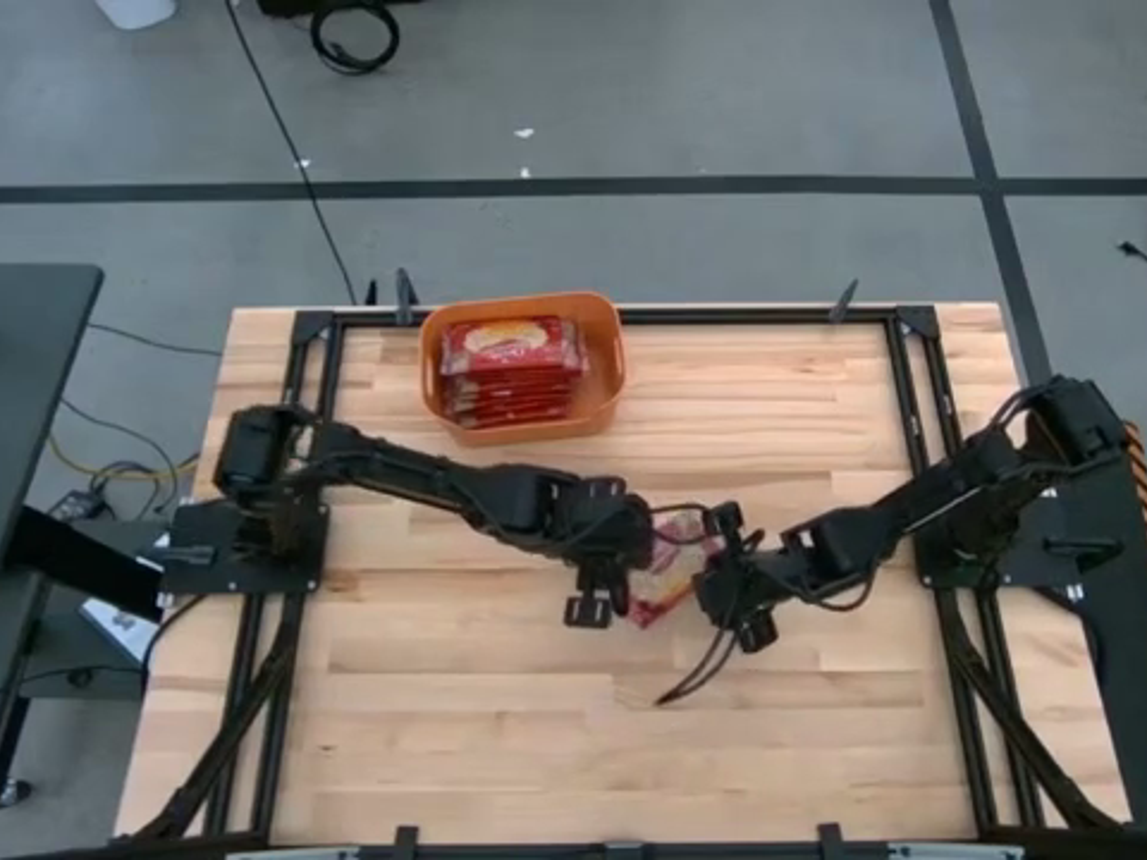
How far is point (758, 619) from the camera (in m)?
0.925
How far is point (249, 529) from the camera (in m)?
0.871
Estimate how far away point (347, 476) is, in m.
0.671
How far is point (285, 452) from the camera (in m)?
0.702
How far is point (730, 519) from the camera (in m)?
0.927
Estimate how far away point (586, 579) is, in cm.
88.9
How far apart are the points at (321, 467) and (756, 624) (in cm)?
54.0
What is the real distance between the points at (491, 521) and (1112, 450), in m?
0.562
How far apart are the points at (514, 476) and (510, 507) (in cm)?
3.3
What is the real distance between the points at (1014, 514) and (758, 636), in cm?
32.6
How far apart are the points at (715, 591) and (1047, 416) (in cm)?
38.6
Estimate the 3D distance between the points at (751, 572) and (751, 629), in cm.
15.9
